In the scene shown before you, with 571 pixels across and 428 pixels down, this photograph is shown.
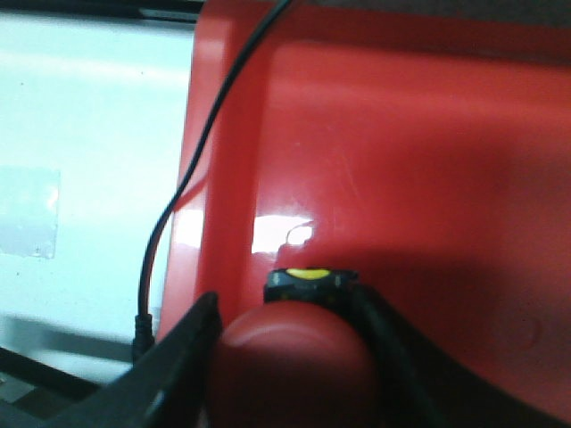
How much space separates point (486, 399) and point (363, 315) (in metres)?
0.037

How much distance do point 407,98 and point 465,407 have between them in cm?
14.0

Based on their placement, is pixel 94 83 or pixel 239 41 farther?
pixel 94 83

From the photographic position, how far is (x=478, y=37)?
165 millimetres

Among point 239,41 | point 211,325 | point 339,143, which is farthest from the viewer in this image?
point 339,143

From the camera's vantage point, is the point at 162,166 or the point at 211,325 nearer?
the point at 211,325

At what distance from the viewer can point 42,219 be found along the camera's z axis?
0.202 m

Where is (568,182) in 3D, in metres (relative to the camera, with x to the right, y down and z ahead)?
(0.113, -0.008, 0.176)

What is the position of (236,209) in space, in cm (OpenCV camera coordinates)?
(-1.9, 0.3, 18.0)

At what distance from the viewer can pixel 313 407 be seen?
8.4cm

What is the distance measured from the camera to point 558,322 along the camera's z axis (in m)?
0.176

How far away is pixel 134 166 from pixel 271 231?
0.069 metres

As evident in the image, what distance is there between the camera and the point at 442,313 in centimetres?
18.1

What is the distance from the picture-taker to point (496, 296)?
17.9 centimetres

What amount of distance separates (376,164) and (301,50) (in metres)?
0.058

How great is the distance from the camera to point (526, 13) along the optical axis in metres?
0.183

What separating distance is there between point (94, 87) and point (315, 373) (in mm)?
170

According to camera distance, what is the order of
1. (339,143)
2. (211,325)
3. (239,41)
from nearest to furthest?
(211,325)
(239,41)
(339,143)

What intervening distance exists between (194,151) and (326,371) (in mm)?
102

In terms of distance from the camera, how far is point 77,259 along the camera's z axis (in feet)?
0.657

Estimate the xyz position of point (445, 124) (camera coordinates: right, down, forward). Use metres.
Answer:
(0.067, -0.032, 0.180)

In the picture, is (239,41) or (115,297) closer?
(239,41)

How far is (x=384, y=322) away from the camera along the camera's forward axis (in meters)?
0.092
